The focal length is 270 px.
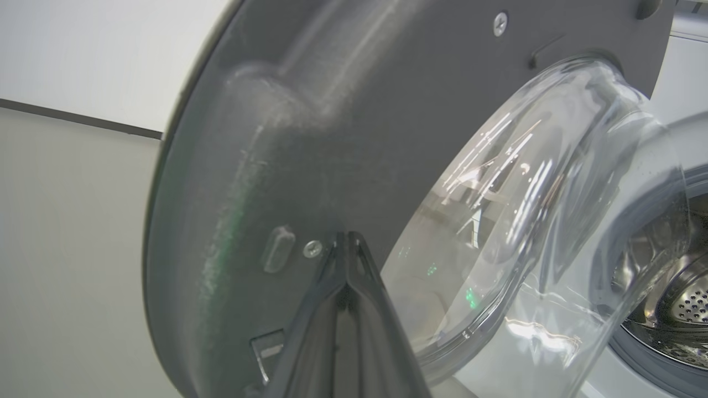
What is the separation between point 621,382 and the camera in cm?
37.7

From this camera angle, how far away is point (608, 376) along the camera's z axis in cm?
38.8
